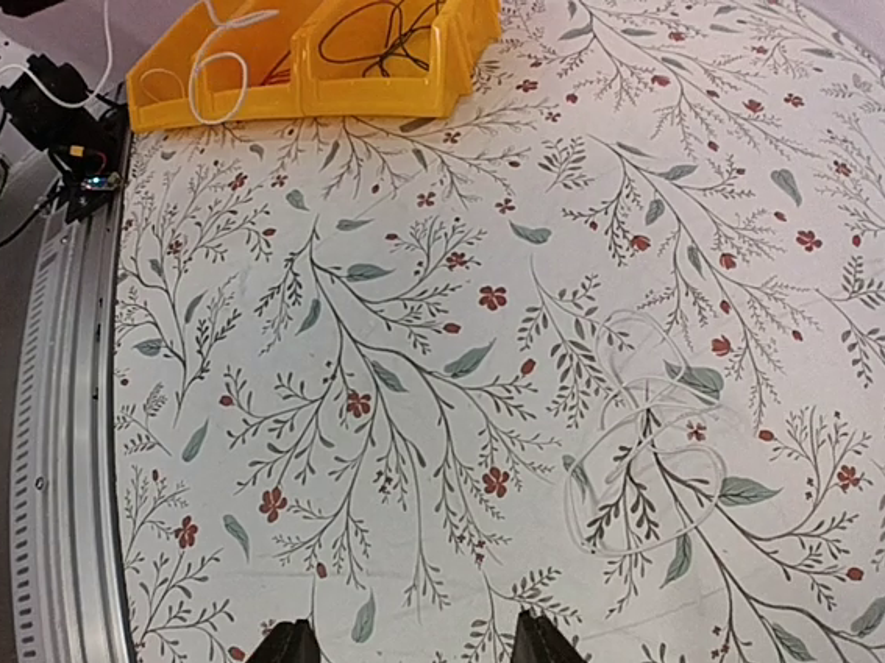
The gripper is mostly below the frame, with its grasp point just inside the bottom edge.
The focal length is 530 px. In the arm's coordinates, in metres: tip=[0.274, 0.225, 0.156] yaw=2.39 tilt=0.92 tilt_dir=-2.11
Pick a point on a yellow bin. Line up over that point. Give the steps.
Yellow bin: pixel (295, 53)
Spot straight below the gripper: (500, 622)
Offset right in the picture ≈ -0.105 m
Offset up in the picture ≈ 0.388 m
Picture right, in the arm's axes = (cos(yaw), sin(yaw)) = (cos(2.39), sin(2.39)) = (-0.731, 0.683)
Picture up, in the arm's axes = (-sin(yaw), cos(yaw)) = (-0.683, -0.731)
Move = offset right × picture right + offset up × picture up = -0.105 × (-0.731, 0.683) + 0.388 × (-0.683, -0.731) = (-0.188, -0.355) m
New position = tip + move = (0.274, 0.225) + (-0.188, -0.355) = (0.086, -0.130) m
Distance to move = √((-0.188)² + (-0.355)²) = 0.402 m
Already lined up (within 0.02 m)? 0.402 ≥ 0.02, so no
